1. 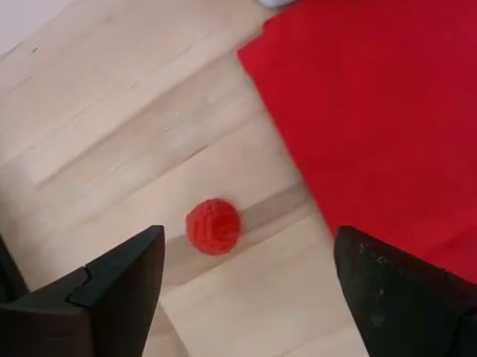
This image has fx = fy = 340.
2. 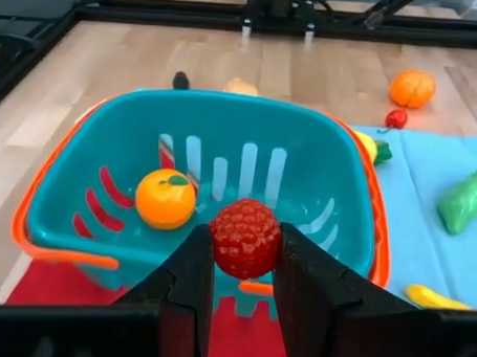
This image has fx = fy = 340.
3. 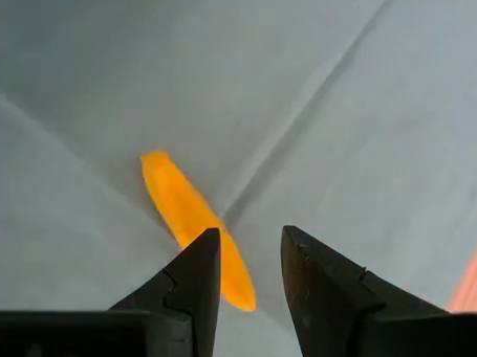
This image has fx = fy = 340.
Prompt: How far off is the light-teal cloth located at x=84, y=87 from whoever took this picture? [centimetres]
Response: approx. 12.2 centimetres

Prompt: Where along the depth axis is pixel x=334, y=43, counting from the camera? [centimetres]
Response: approx. 16.3 centimetres

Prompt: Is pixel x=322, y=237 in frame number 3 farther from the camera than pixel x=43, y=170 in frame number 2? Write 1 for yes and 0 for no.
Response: 0

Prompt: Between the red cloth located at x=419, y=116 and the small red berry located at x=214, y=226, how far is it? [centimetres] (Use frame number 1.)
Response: approx. 8.9 centimetres

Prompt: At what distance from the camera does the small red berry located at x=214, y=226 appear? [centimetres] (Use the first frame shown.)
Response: approx. 13.0 centimetres

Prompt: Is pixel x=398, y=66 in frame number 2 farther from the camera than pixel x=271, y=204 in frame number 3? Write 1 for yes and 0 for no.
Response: 1

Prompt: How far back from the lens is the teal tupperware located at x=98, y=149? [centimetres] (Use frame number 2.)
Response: approx. 28.0 centimetres

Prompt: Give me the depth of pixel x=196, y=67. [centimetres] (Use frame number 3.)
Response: approx. 13.8 centimetres

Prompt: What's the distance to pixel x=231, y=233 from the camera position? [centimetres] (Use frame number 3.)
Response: approx. 13.8 centimetres

